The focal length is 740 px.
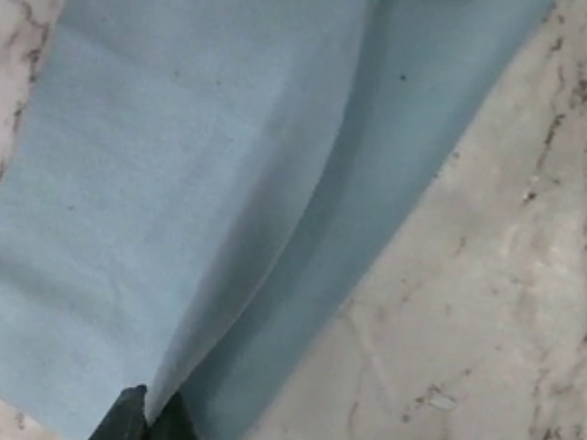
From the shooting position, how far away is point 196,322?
0.484 ft

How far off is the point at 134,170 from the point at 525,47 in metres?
0.08

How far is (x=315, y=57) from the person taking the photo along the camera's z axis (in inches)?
5.65

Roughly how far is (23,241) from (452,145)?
0.09 meters

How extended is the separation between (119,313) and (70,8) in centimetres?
6.4

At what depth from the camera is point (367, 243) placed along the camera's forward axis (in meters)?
0.15

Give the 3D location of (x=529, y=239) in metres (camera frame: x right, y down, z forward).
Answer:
(0.045, 0.004, 0.150)

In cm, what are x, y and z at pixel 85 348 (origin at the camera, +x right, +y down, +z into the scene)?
(-4.7, 2.9, 15.9)

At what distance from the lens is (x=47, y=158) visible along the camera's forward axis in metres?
0.15

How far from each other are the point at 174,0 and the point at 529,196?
78 mm

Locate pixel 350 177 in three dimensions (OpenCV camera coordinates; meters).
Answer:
(0.011, -0.008, 0.147)

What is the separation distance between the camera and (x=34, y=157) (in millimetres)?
156

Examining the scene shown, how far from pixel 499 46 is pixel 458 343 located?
57mm

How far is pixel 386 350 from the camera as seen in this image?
6.14 inches

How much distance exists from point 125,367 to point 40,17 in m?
0.08

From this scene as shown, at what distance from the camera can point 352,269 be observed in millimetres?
152

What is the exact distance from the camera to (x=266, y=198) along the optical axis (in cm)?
14.7

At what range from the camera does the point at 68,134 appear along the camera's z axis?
6.04 inches
